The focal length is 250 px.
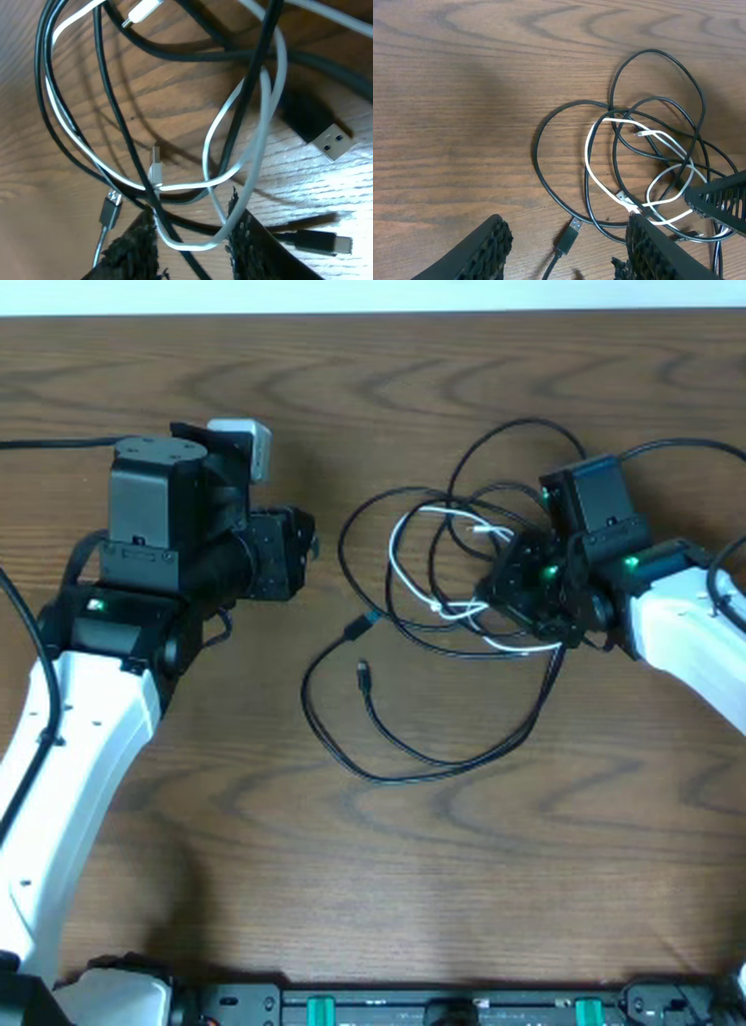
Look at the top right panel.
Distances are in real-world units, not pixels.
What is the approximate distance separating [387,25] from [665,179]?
0.39m

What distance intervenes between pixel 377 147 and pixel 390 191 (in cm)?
4.6

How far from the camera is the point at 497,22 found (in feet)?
1.11

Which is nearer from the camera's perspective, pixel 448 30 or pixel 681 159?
pixel 448 30

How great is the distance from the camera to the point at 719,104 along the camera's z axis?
0.40 meters

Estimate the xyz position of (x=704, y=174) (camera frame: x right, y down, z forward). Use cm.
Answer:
(20.7, 4.9, 35.1)

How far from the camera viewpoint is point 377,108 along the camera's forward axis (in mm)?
266

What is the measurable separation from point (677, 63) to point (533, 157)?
0.29 meters

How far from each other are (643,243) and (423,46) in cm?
32.2

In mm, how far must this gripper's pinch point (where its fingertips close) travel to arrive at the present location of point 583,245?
201

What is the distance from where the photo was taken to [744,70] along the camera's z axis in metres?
0.45

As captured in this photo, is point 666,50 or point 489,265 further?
point 666,50

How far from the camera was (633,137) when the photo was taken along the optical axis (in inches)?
13.36

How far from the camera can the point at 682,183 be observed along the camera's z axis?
13.27 inches

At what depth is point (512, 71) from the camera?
0.32m

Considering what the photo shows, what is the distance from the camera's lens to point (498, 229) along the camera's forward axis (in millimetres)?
93

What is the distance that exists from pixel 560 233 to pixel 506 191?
73mm

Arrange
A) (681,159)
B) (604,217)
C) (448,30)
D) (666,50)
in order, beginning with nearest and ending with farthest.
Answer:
(604,217) < (448,30) < (681,159) < (666,50)

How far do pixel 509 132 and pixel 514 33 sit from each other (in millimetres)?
141

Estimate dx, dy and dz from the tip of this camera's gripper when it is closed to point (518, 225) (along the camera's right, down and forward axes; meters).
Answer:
(-0.045, 0.056, 0.170)

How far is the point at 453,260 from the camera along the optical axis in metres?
0.06

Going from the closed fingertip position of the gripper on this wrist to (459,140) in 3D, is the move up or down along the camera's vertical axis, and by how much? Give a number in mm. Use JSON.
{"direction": "up", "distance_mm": 33}

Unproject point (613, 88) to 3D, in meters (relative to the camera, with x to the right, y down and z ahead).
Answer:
(0.076, -0.072, 0.350)

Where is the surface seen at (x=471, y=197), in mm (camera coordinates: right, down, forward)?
(-91, 60, 262)

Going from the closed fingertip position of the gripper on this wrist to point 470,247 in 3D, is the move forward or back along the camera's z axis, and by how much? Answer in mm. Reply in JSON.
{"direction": "back", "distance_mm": 24}

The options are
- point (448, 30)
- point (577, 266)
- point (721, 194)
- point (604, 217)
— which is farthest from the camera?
point (448, 30)

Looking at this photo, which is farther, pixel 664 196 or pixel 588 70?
pixel 588 70
